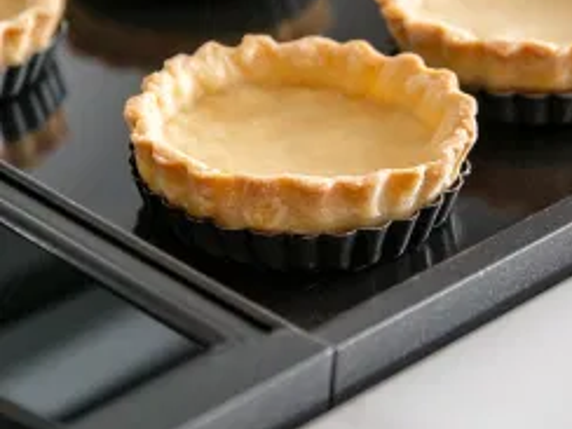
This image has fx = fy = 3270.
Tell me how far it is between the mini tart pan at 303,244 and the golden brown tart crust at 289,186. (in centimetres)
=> Measured in 3D, the distance from the mini tart pan at 303,244 to the golden brown tart crust at 289,186 is 2 cm.
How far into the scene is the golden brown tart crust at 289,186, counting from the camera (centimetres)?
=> Relative to the camera, the golden brown tart crust at 289,186 sits at a depth of 97 cm.
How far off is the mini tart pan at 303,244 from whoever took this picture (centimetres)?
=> Looking through the camera, the mini tart pan at 303,244 is about 98 cm away.
